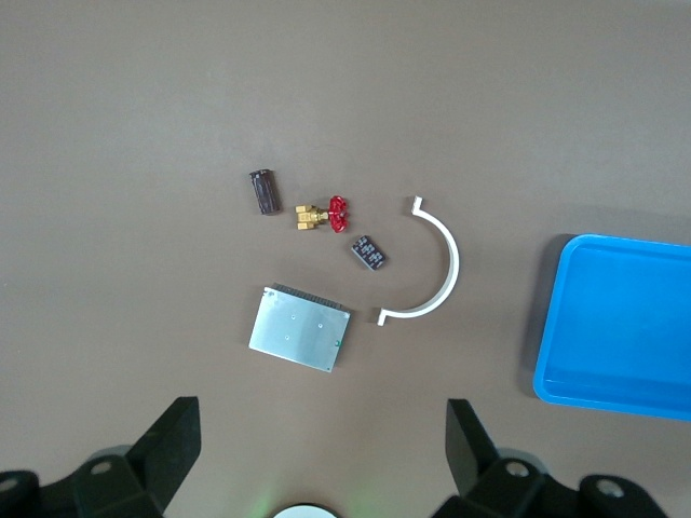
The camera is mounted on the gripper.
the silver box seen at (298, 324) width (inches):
5.1
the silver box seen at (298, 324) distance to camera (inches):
24.2
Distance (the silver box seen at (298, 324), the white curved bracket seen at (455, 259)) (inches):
9.7
